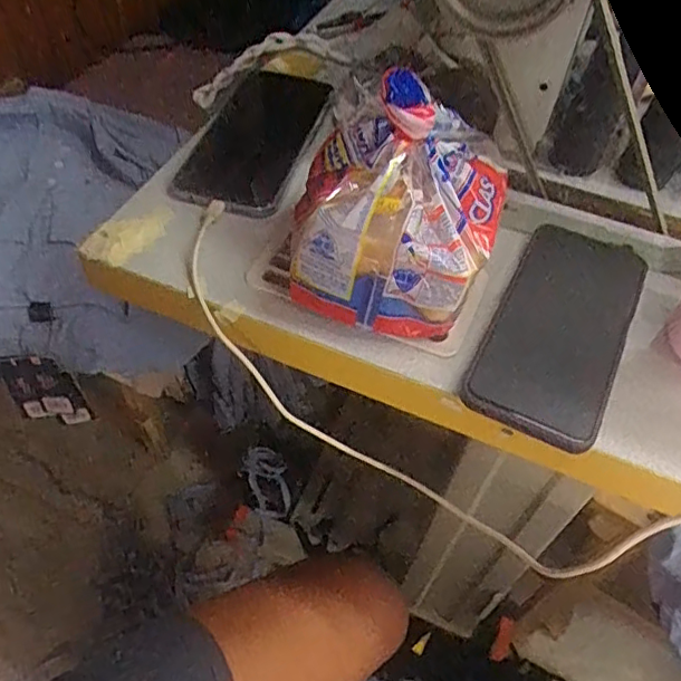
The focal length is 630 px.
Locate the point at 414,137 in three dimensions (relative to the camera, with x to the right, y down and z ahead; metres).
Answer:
(0.042, -0.114, 0.354)

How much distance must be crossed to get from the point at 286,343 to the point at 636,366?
216 mm

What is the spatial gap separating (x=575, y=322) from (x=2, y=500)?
1.027 m

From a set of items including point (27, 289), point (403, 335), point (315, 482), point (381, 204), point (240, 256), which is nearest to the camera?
point (381, 204)

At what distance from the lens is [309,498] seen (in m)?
1.039

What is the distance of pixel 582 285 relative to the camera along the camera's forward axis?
41.1 cm

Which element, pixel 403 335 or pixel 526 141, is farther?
pixel 526 141

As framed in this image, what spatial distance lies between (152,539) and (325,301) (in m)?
0.804

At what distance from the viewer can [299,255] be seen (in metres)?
0.372

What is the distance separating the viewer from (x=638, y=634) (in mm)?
946

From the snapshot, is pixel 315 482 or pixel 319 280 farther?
pixel 315 482

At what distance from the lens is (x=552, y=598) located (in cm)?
85.3

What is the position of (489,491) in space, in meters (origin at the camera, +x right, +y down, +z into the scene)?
(0.146, 0.149, 0.618)

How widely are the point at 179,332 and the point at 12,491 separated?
0.575m

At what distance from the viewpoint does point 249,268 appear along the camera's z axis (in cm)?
42.3

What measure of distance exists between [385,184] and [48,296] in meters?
0.474

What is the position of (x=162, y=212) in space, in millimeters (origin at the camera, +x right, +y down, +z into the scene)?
(-127, -91, 448)

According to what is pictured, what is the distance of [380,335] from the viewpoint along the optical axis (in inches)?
15.20

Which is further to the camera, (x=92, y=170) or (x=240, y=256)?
(x=92, y=170)

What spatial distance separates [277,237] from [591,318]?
8.34 inches

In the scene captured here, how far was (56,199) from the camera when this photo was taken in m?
0.677

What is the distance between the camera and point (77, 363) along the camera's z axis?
0.713 m

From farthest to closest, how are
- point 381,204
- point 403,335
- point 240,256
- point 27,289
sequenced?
1. point 27,289
2. point 240,256
3. point 403,335
4. point 381,204
